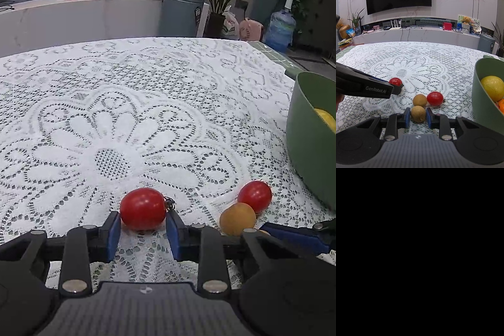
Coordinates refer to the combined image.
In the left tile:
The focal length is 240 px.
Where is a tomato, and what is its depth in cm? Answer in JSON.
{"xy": [143, 209], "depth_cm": 14.7}
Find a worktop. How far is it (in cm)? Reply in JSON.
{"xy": [16, 138], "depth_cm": 21.7}
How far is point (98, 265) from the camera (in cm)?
14.7
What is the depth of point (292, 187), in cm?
21.3
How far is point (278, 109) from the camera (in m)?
0.314
